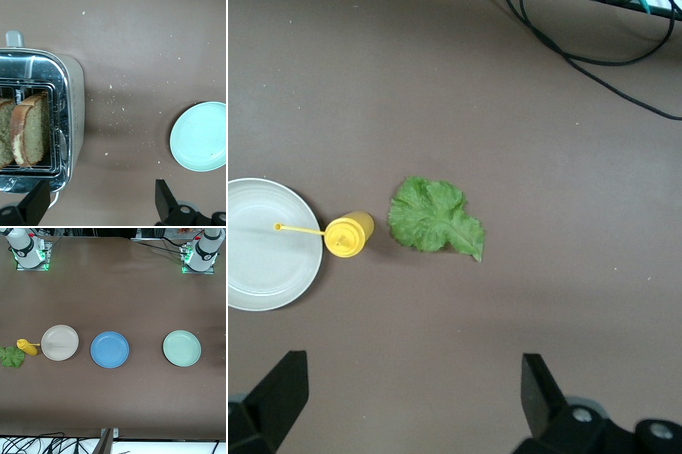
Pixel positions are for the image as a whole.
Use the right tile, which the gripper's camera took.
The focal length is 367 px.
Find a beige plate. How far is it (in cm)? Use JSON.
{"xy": [251, 244], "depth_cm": 55.2}
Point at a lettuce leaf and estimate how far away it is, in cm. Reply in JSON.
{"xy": [435, 217], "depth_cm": 56.5}
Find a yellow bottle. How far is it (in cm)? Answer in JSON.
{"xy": [348, 235], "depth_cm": 42.0}
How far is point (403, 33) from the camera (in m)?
0.547
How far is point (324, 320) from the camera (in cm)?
58.1
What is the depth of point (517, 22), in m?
0.561
